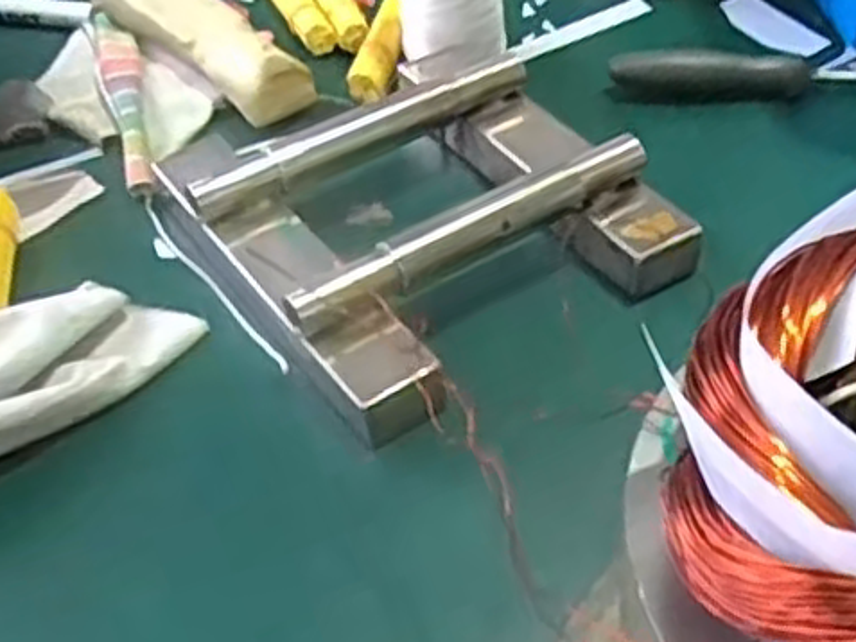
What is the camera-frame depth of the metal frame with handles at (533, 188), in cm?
52.1
